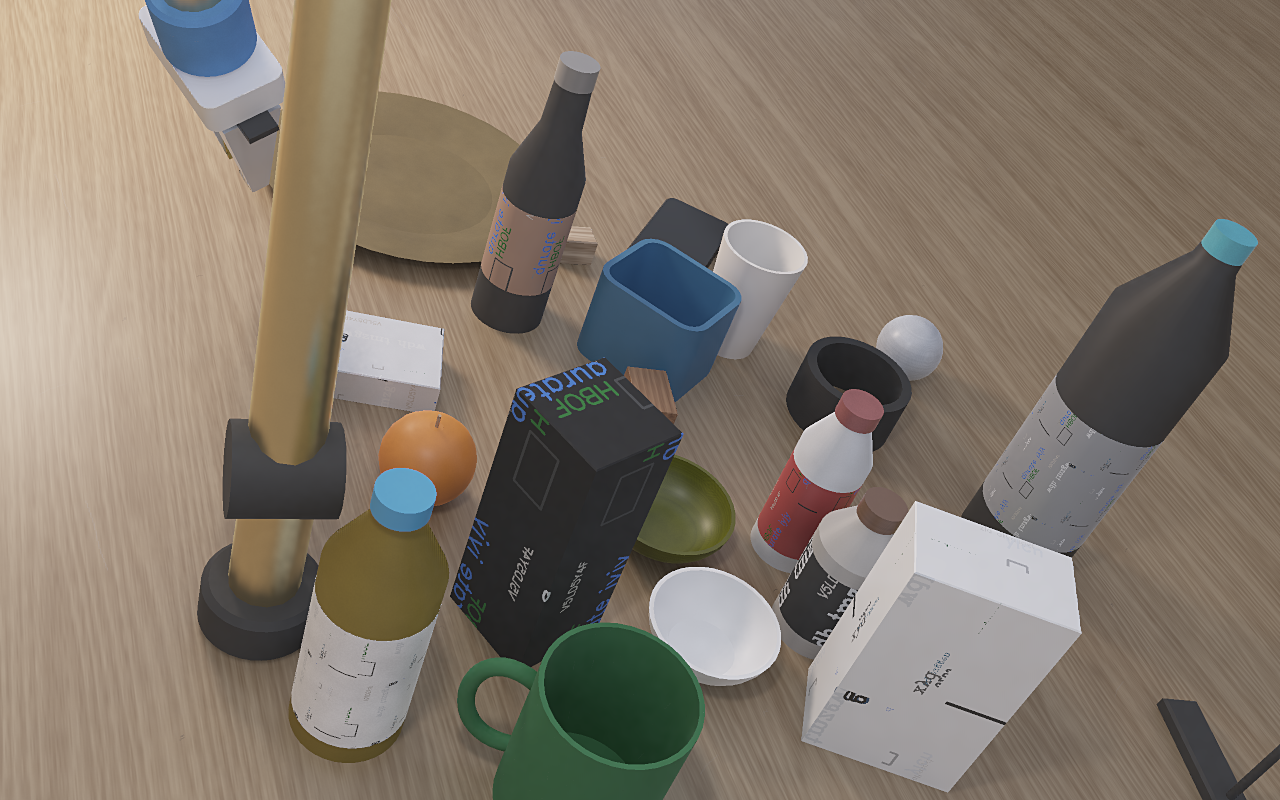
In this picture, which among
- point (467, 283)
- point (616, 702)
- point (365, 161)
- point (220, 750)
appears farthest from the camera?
point (467, 283)

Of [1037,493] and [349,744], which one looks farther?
[1037,493]

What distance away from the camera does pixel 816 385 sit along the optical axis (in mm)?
1031

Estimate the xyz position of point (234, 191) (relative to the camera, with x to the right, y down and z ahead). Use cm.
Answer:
(-33.8, -17.4, 106.2)

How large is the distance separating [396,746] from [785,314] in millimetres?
594

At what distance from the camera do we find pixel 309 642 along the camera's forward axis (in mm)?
665

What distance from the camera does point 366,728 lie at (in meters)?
0.690

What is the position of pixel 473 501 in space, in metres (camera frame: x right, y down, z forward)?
(-0.116, 0.071, 0.884)

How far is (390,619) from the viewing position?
0.629 m

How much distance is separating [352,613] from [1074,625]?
0.397 metres

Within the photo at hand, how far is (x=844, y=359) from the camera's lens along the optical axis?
1.094 m

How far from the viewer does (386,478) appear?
0.617 m

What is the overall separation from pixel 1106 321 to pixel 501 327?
459mm

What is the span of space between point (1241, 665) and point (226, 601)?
76.7 centimetres

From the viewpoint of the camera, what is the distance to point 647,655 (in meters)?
0.709

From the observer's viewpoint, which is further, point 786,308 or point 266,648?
point 786,308

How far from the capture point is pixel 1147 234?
5.057ft
